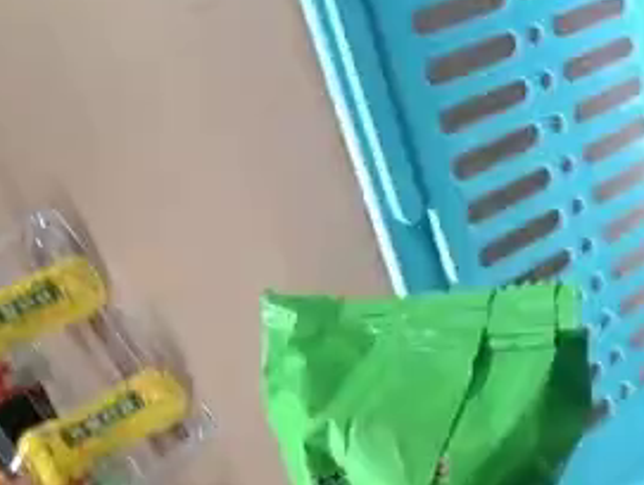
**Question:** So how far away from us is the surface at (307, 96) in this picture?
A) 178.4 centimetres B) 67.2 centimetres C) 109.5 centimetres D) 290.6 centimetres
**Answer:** B

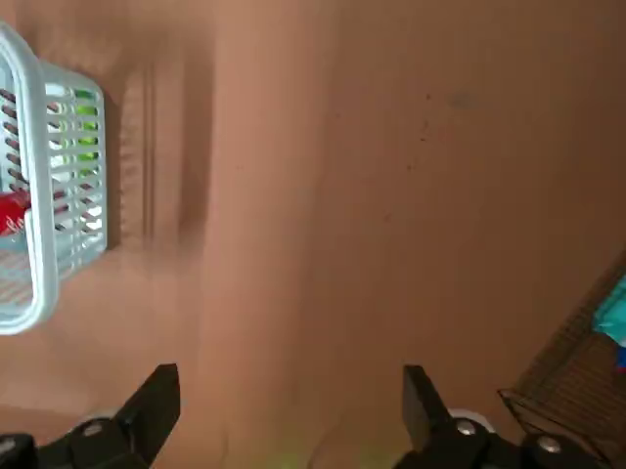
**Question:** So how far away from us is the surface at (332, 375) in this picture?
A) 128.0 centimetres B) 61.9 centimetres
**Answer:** B

